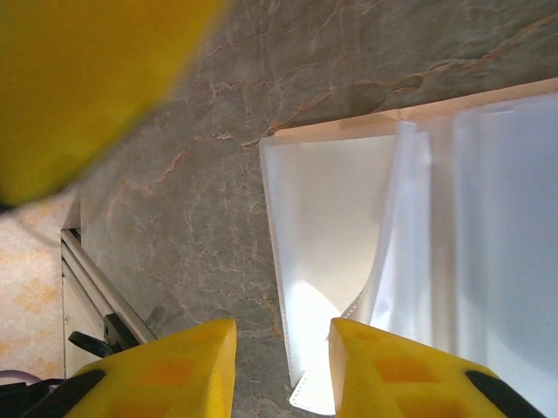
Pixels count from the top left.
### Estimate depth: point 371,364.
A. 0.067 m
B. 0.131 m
A.

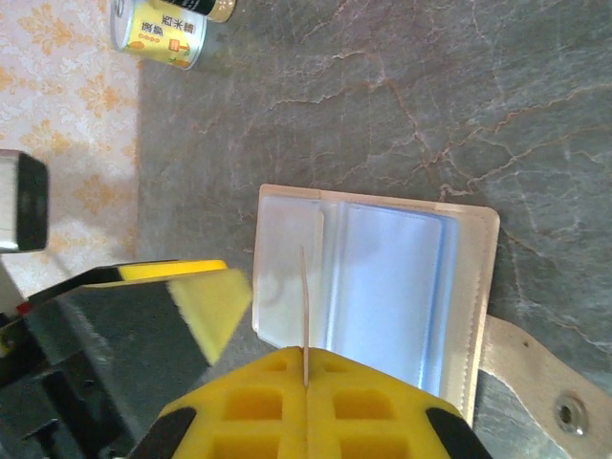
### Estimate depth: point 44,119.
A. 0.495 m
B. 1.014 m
A.

